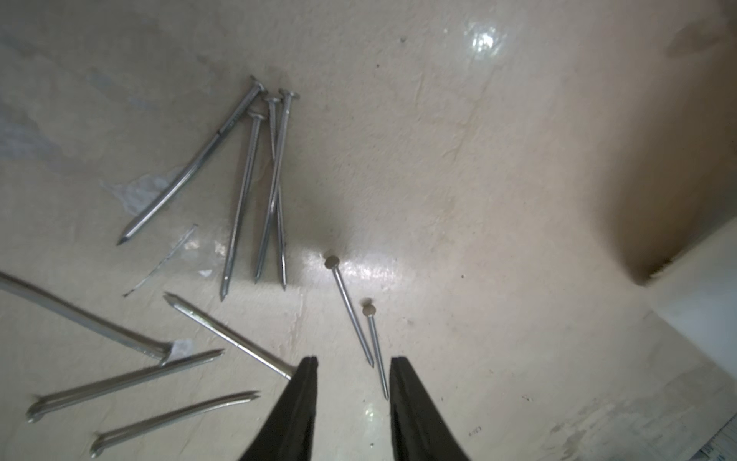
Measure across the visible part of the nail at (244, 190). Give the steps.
True size ~ 6.1 cm
Endpoints: (232, 273), (256, 113)
Size in pixels = sqrt((256 - 232)**2 + (273 - 113)**2) = 162 px
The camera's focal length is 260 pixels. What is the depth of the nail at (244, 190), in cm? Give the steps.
Distance = focal length * true size / size in pixels = 260 * 6.1 / 162 = 9.8 cm
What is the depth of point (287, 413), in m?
0.069
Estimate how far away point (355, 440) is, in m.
0.172
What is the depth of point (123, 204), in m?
0.090
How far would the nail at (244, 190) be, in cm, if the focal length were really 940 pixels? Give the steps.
Distance = focal length * true size / size in pixels = 940 * 6.1 / 162 = 35.4 cm
